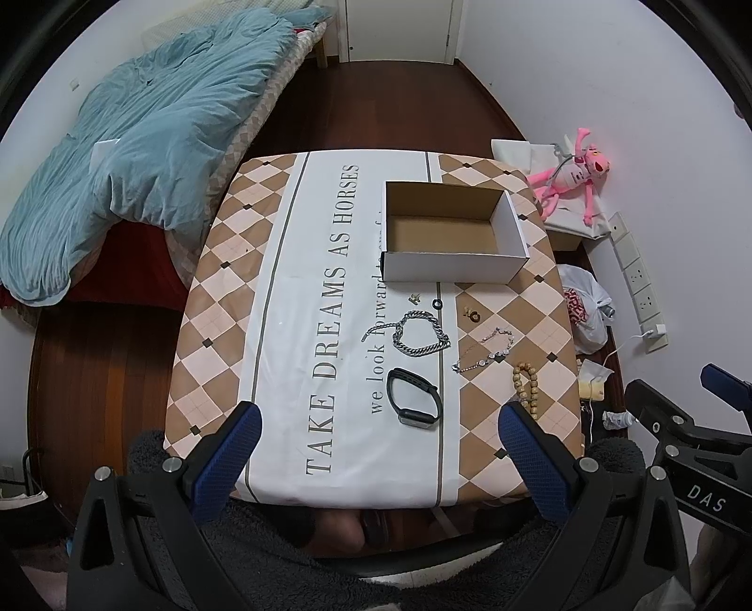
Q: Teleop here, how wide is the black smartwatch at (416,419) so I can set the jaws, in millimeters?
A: 54 mm
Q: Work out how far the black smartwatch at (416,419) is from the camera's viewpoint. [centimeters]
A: 30.0 cm
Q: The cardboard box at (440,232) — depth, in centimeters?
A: 40.5 cm
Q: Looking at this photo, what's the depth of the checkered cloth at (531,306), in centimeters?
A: 36.4 cm
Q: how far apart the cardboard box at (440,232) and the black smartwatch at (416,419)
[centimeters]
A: 26.3 cm
